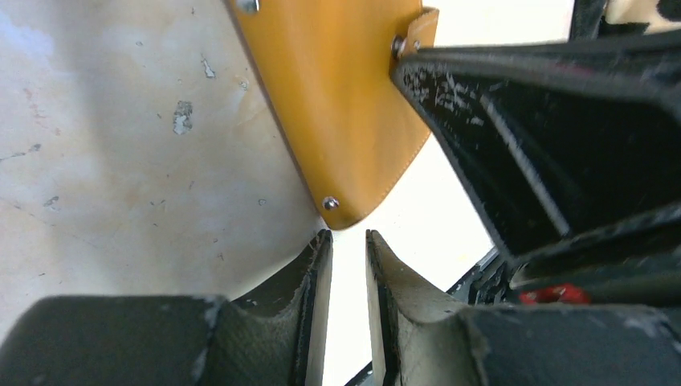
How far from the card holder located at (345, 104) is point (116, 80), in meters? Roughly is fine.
0.06 meters
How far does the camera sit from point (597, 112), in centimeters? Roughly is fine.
8 centimeters
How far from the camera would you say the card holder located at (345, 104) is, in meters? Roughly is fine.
0.12 meters
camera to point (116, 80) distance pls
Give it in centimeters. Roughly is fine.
8 centimeters
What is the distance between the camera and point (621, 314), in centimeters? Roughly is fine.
3 centimeters
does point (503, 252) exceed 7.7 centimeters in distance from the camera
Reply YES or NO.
YES
